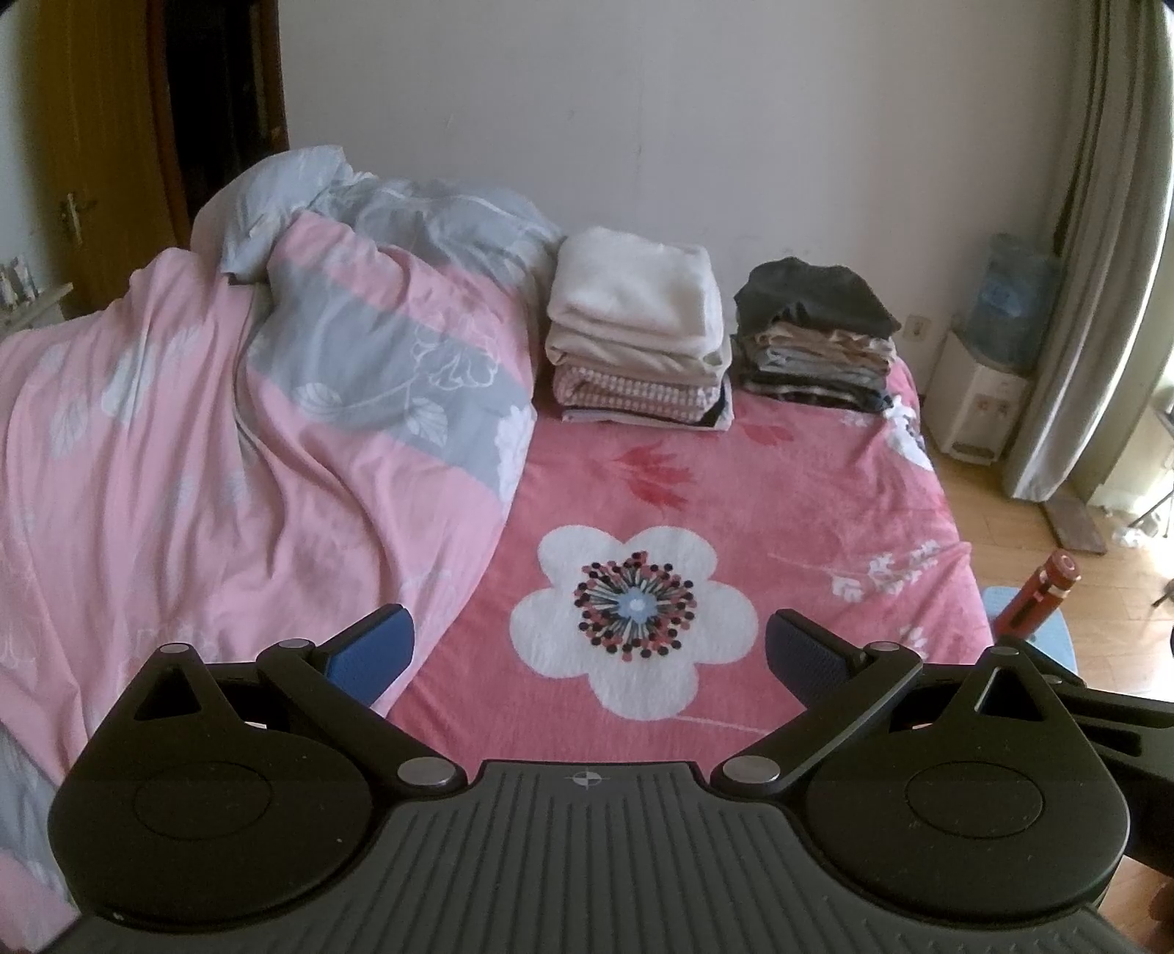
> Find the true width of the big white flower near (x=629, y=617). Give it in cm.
23.7 cm
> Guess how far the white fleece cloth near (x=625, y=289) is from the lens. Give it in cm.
70.7 cm
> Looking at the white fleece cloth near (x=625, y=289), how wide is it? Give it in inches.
9.0 in
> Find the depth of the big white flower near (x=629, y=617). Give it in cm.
58.4 cm
